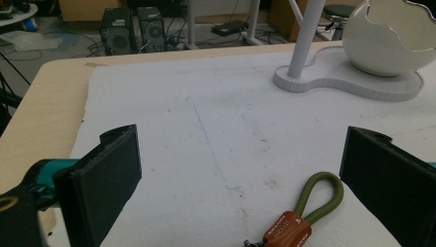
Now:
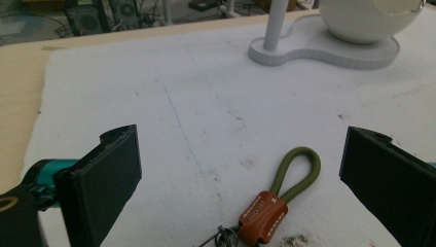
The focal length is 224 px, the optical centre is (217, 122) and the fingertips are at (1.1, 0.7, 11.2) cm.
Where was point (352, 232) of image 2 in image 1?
out of view
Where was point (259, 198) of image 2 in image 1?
[283, 217]
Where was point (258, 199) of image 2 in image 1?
[282, 218]
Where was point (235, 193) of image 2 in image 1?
[260, 211]
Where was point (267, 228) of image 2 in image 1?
out of view
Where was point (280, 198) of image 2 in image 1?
[304, 219]
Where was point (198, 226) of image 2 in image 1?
[224, 240]
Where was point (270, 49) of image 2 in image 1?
[294, 77]
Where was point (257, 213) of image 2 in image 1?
[281, 231]
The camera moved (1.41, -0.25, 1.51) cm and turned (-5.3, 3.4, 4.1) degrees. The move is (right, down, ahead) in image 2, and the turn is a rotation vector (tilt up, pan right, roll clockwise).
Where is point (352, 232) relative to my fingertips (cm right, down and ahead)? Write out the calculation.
Match in image 1: out of view, so can't triangulate
Depth ≈ 16.0 cm
Right of the camera ≈ 9.8 cm
Down from the camera ≈ 7.9 cm
Offset = (right, down, depth) - fingertips = (9.8, 7.9, 16.0) - (1.1, 0.7, 11.2) = (8.7, 7.2, 4.8) cm
If I closed now, would that point be between the fingertips? no
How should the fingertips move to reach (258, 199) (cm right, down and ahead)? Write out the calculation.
Match in image 1: (282, 218)
Lens distortion: small
Without the rotation = (282, 218) rotated by (5.3, -3.4, -4.1) degrees = (272, 189)
Parallax in x = 272 - 258 = 14 px
Pixels from centre = 272 - 217 = 55 px
Depth = (focal length · move right - pixels from centre · move ahead) / parallax = (224 · 1.41 - 55 · 1.51) / 14 = (315.84 - 83.05) / 14 = 232.79 / 14 = 16.6 cm
Right of the camera = (x - centre x) · depth / focal length = (258 - 217) · 16.6 / 224 = 3.0 cm
Down from the camera = (y - centre y) · depth / focal length = (199 - 122) · 16.6 / 224 = 5.7 cm
Offset = (right, down, depth) - fingertips = (3.0, 5.7, 16.6) - (1.1, 0.7, 11.2) = (1.9, 5.0, 5.4) cm
If I closed now, would that point be between the fingertips? no
